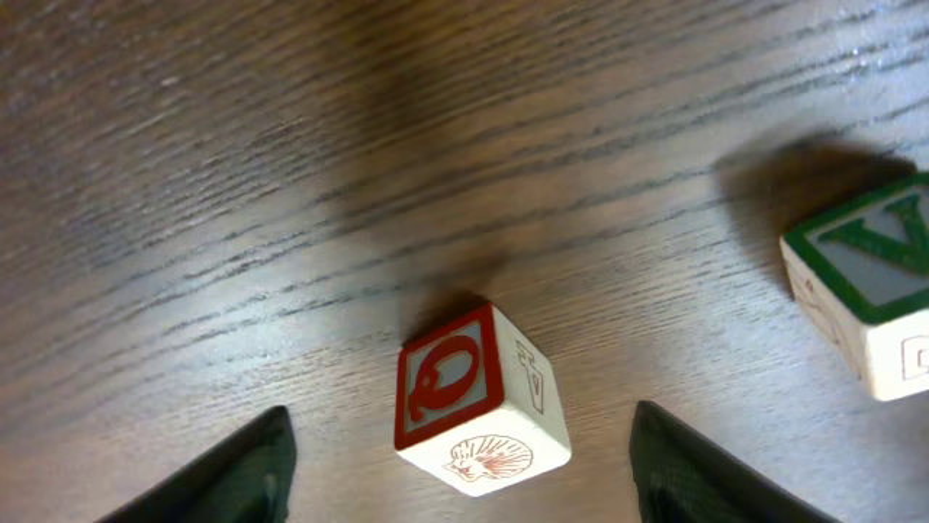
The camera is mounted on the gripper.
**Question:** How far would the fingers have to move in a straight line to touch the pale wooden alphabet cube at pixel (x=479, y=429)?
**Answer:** ~0.004 metres.

